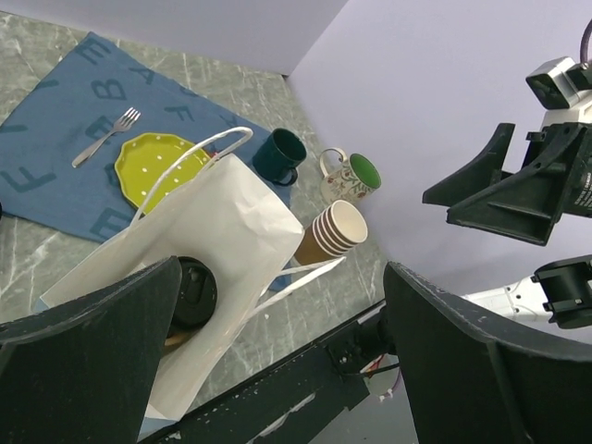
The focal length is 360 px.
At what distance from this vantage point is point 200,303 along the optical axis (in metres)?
0.421

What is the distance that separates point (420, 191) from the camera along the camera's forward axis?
34.85 inches

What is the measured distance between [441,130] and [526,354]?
860mm

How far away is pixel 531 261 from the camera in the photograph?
0.749 metres

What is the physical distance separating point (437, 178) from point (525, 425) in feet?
2.812

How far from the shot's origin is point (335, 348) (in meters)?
0.662

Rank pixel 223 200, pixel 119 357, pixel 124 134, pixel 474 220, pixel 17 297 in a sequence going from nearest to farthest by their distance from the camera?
pixel 119 357, pixel 474 220, pixel 223 200, pixel 17 297, pixel 124 134

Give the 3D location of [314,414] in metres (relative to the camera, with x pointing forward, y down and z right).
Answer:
(0.576, 0.305, 0.031)

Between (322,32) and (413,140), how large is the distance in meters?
0.410

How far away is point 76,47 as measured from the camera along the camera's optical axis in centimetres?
64.6

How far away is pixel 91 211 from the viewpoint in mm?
519

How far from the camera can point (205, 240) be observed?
43.5 cm

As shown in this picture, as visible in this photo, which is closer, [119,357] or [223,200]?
[119,357]

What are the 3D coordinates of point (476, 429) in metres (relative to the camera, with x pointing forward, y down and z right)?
(0.074, 0.042, 0.037)

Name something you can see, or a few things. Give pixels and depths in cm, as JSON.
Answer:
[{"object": "takeout coffee", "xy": [194, 291], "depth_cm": 42.1}]

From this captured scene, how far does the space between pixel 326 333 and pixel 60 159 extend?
530mm

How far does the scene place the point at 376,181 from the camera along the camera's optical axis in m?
0.880

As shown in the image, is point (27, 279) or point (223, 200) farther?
point (27, 279)
